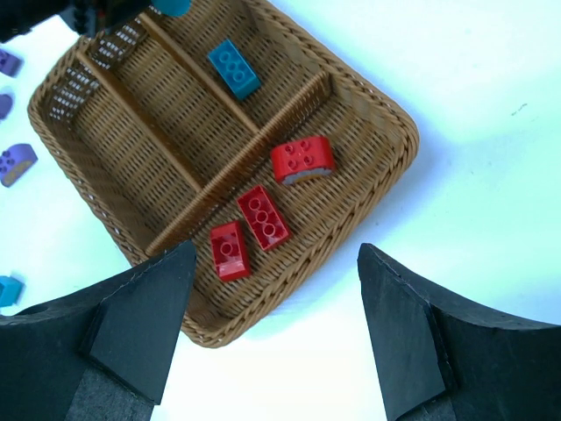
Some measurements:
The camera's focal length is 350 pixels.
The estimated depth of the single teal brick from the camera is 39.7 centimeters.
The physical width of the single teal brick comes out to 3.5 centimeters.
